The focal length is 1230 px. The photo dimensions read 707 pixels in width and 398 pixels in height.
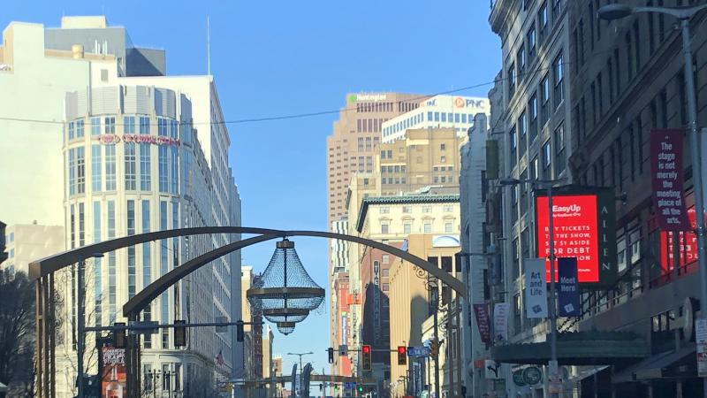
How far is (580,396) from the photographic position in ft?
196

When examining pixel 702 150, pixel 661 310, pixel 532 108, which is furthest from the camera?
pixel 532 108

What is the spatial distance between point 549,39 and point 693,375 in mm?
33964

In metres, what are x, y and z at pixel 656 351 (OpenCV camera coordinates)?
(10.42, 5.25, 42.28)

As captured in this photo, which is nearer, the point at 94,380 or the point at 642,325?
the point at 642,325

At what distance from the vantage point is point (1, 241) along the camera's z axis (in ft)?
254

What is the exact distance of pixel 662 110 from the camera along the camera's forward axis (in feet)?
134

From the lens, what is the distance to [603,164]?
171 ft

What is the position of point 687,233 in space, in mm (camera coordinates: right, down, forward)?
(10608, 1107, 38938)

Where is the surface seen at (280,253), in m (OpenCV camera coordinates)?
(-3.43, 2.56, 57.84)

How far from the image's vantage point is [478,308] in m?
79.5

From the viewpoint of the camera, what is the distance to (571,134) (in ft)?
196

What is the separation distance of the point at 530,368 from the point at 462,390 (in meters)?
17.9

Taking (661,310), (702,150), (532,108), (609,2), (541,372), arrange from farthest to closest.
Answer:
(532,108)
(541,372)
(609,2)
(661,310)
(702,150)

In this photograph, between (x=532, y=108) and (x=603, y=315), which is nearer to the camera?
(x=603, y=315)

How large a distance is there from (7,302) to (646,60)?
161 feet

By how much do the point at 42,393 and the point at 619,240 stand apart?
24000mm

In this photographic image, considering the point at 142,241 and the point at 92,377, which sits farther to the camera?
the point at 92,377

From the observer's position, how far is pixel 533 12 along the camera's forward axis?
240 feet

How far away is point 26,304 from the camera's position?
255ft

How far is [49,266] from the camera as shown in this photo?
40.4 metres

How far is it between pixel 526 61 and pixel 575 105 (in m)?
18.4

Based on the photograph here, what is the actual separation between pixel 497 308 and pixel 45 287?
35062 millimetres
